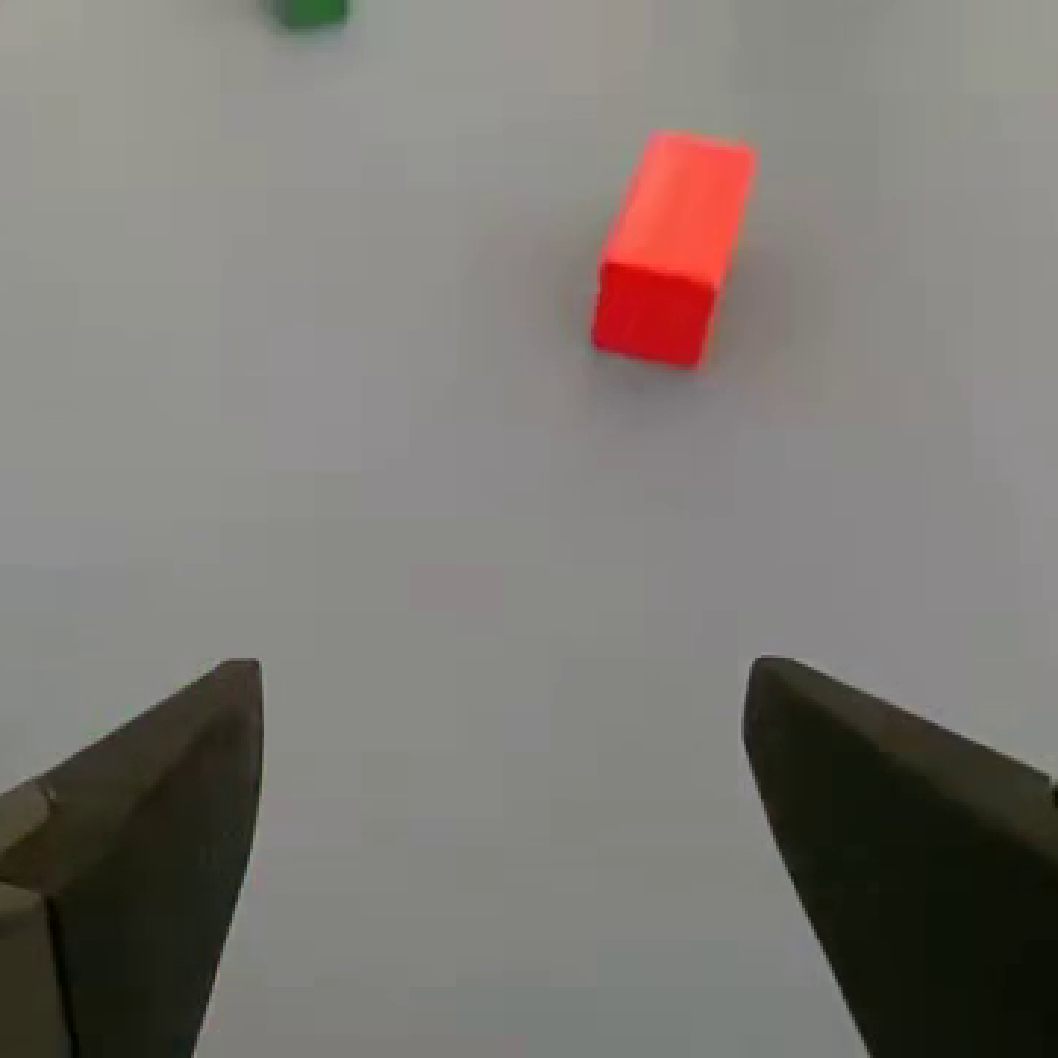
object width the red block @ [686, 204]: 28 mm.
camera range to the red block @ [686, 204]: 244 mm.
